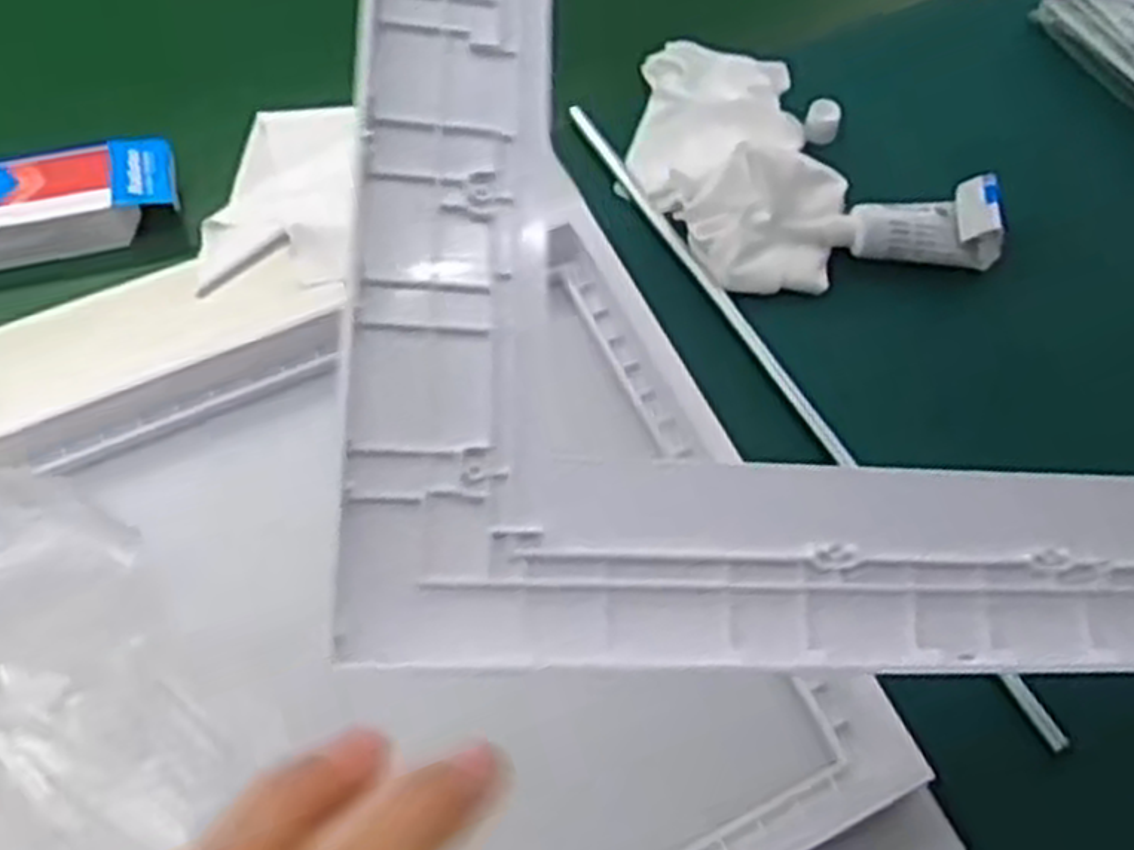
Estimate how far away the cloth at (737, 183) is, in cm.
57.8
